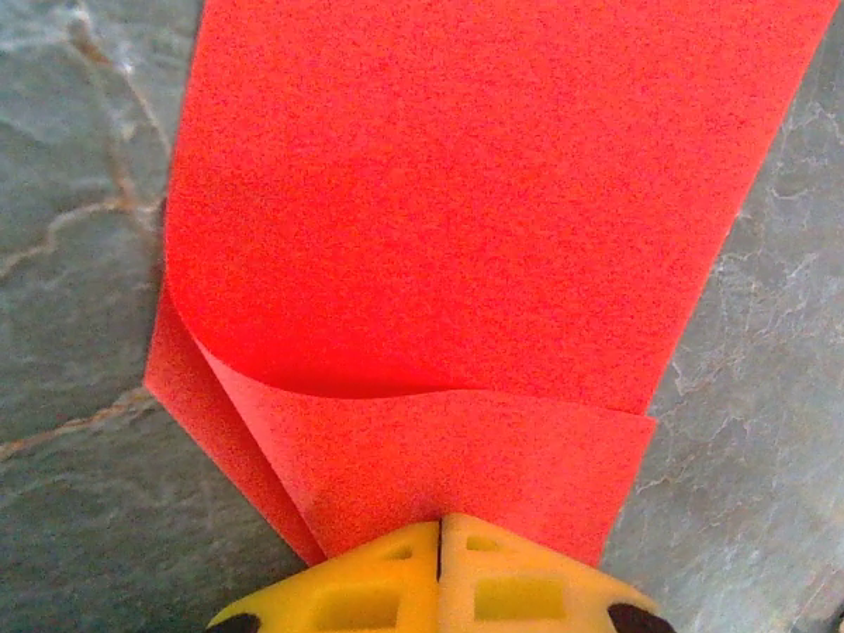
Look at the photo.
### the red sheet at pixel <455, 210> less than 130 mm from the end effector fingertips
yes

